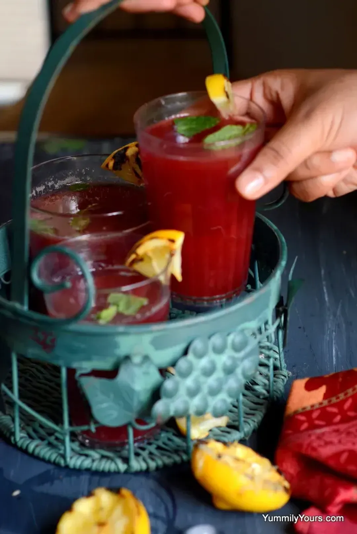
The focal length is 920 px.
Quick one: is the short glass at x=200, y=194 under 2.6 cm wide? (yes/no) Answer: no
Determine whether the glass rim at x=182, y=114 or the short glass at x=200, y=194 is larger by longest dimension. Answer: the short glass
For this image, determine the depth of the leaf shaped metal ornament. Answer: about 48.1 cm
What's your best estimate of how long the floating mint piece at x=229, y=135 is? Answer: about 3.1 cm
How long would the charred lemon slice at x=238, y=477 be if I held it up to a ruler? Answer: about 5.5 cm
